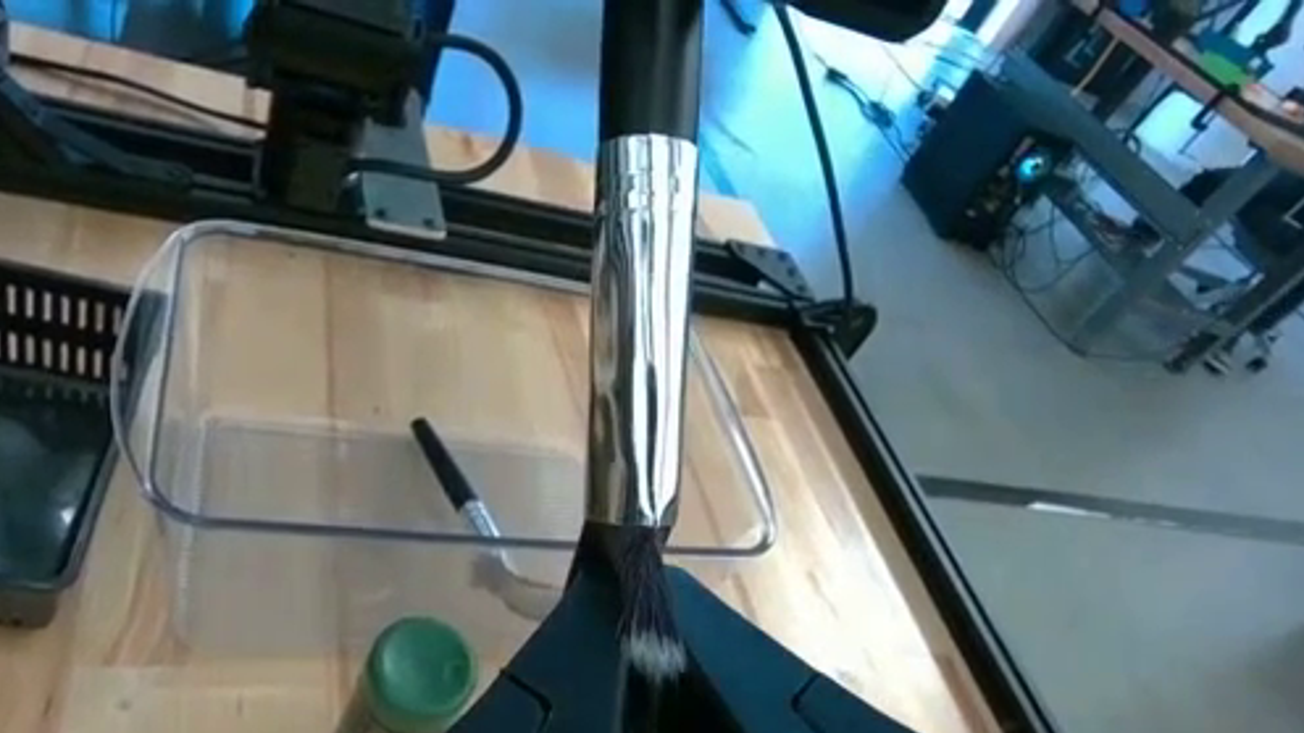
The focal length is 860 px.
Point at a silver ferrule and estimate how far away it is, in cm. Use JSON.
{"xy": [645, 161], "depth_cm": 10.5}
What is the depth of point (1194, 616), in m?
2.189
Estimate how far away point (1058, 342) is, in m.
3.038
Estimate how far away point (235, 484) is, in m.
0.386
